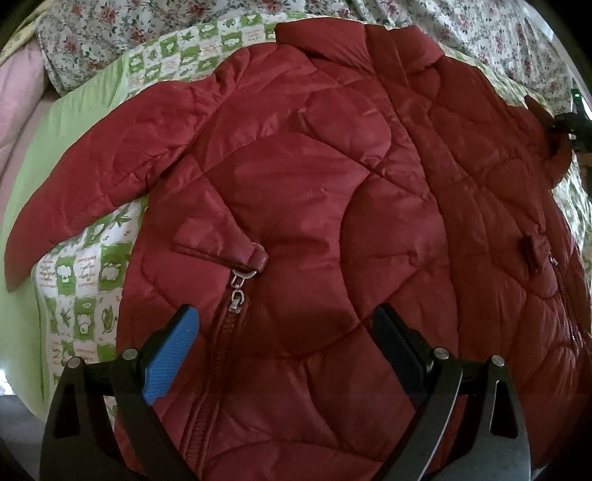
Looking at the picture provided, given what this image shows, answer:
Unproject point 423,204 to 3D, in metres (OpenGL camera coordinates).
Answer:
(0.102, 0.027, -0.144)

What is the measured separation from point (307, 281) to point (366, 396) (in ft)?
0.26

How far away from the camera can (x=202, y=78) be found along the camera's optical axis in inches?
10.55

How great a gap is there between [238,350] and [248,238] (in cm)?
6.7

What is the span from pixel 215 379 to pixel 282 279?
7.3 cm

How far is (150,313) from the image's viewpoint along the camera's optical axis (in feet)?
0.40

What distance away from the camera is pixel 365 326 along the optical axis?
4.67 inches

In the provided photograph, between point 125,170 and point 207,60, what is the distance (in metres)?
0.28

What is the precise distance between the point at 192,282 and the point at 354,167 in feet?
0.45

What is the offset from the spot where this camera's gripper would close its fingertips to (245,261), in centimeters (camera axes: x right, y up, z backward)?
(-2.3, 2.3, -0.3)

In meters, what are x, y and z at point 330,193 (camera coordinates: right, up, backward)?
(0.030, 0.032, -0.145)

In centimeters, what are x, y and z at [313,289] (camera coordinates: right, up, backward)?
(1.6, -2.7, -12.6)

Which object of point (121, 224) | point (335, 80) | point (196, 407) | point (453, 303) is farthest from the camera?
point (335, 80)

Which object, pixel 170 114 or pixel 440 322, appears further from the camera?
pixel 170 114

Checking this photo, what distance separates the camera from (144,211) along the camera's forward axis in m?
0.18

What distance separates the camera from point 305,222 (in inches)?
5.45

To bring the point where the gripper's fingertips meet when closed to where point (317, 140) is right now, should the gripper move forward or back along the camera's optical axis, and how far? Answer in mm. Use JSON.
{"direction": "forward", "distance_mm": 34}

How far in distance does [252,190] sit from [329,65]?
0.699ft

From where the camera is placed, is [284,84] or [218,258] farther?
[284,84]

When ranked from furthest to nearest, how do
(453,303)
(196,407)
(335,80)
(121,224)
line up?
(335,80) > (121,224) > (453,303) > (196,407)

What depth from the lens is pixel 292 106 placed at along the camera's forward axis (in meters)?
0.18

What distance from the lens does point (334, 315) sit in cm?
12.1

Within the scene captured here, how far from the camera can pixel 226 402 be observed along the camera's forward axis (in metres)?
0.10

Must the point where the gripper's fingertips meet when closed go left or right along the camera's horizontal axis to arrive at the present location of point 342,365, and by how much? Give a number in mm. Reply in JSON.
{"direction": "right", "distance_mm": 32}

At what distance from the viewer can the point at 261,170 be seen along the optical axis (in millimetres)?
152

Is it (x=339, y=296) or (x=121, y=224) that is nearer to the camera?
(x=339, y=296)

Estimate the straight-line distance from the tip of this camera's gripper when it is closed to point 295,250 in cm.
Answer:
3.1
